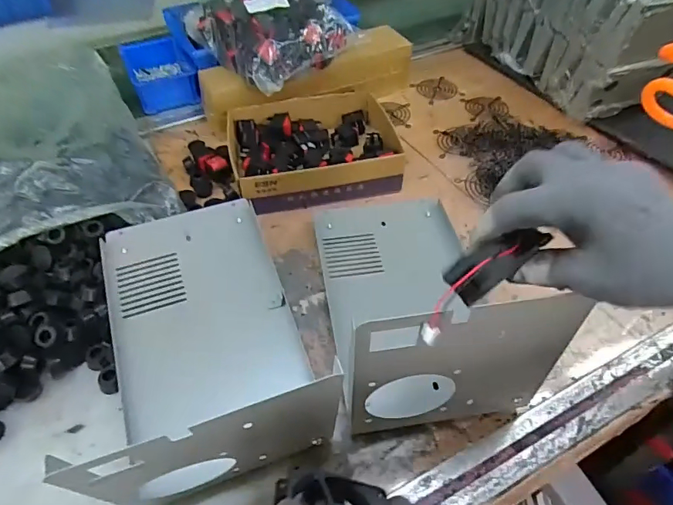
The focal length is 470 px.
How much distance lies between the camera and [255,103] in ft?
2.17

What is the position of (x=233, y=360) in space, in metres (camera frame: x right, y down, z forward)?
(-0.093, 0.098, 0.421)

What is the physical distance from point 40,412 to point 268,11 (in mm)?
556

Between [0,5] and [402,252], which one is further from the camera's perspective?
[0,5]

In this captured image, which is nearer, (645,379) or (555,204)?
(555,204)

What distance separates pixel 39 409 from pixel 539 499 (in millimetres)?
600

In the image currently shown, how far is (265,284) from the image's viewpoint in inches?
18.52

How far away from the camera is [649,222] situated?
0.745ft

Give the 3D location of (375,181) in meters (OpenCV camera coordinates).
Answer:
(0.049, -0.089, 0.590)

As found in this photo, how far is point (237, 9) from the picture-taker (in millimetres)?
670

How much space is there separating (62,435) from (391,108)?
23.70 inches

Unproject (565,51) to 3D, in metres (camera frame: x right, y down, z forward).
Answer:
(0.332, -0.291, 0.678)

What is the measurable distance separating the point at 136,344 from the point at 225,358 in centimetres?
8.0

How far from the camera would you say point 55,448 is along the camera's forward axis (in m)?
0.40

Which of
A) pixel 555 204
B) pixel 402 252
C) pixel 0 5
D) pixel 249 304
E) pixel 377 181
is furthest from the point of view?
pixel 0 5

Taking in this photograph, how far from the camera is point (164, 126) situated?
730 mm

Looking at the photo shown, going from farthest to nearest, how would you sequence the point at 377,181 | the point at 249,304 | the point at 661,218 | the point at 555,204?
the point at 377,181 > the point at 249,304 > the point at 555,204 > the point at 661,218

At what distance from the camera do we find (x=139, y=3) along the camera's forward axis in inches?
48.93

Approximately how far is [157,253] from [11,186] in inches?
6.62

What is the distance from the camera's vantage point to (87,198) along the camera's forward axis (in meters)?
0.51

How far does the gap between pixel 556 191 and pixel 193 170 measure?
48.5 cm

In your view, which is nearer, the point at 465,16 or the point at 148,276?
the point at 148,276

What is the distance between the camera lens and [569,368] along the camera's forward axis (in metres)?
0.43
